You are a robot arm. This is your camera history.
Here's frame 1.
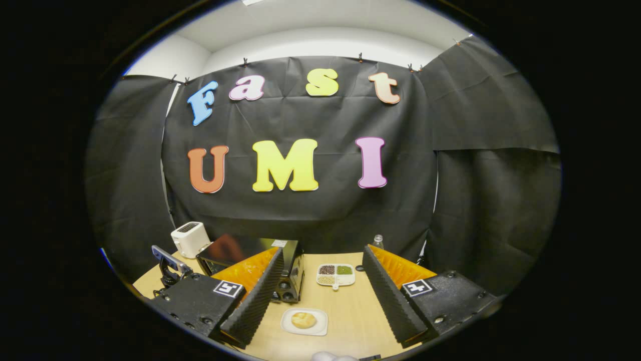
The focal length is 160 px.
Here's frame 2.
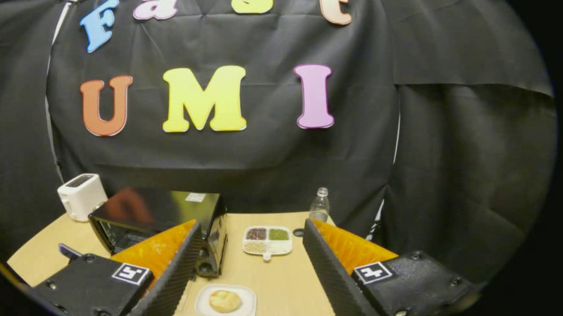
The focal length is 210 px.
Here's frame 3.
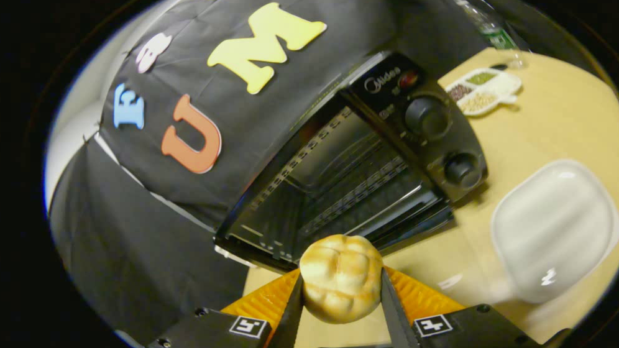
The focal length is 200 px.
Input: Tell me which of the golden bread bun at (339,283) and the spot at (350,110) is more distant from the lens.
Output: The spot at (350,110).
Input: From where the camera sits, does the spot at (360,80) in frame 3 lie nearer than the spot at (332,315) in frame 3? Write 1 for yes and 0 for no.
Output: 0
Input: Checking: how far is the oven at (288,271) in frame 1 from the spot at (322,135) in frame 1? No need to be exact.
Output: 71 centimetres.
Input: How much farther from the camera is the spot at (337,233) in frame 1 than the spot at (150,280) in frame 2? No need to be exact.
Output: 75 centimetres.
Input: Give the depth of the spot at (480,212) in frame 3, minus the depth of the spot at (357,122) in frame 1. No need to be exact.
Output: -64 centimetres.
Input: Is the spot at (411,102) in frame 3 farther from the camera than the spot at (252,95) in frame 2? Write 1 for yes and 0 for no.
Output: 0
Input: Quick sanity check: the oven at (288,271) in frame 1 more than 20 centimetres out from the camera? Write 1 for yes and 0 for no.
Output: 1
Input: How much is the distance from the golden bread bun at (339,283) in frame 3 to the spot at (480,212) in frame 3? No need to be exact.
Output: 19 centimetres.
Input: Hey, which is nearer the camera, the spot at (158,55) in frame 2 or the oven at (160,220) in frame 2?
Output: The oven at (160,220) in frame 2.
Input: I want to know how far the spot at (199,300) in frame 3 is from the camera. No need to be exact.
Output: 61 centimetres.
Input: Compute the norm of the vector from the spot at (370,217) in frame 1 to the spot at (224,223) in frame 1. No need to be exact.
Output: 82 centimetres.
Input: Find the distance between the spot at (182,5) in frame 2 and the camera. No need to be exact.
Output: 59 centimetres.
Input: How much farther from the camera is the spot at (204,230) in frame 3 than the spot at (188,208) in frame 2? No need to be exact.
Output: 15 centimetres.
